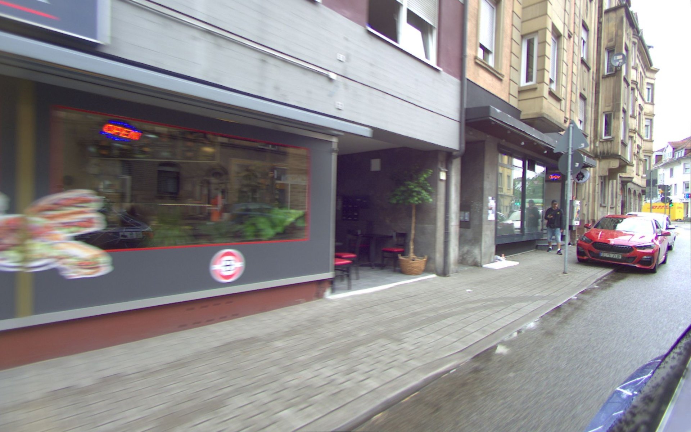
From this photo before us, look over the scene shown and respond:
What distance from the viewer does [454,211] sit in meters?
8.08

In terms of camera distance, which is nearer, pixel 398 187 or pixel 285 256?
pixel 285 256

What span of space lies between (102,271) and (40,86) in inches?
65.7

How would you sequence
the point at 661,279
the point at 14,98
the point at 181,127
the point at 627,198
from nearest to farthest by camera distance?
the point at 14,98 < the point at 181,127 < the point at 661,279 < the point at 627,198

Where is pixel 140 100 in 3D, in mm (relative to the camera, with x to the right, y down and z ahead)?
(-2069, -1103, 3688)

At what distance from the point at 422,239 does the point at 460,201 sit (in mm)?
1248

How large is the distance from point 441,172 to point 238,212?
4.61 metres

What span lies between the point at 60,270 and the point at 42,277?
0.14m

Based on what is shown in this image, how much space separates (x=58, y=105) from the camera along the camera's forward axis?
10.5ft

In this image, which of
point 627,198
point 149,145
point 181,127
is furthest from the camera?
point 627,198

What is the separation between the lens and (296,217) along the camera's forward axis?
5072 mm

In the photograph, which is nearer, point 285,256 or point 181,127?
point 181,127

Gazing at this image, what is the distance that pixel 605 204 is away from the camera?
1943cm

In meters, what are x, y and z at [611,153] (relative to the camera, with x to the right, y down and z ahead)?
(13.75, -2.87, 18.15)

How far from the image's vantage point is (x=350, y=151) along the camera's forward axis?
31.5 ft

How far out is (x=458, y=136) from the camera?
7739 mm

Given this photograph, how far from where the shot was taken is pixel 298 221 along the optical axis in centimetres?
524

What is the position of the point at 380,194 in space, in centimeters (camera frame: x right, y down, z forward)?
(99, -42, 899)

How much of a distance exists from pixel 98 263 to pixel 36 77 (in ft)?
5.44

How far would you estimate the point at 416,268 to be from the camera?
25.1 feet

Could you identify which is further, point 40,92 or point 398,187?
point 398,187

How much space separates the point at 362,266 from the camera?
8.34 m

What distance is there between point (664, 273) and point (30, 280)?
12363 millimetres
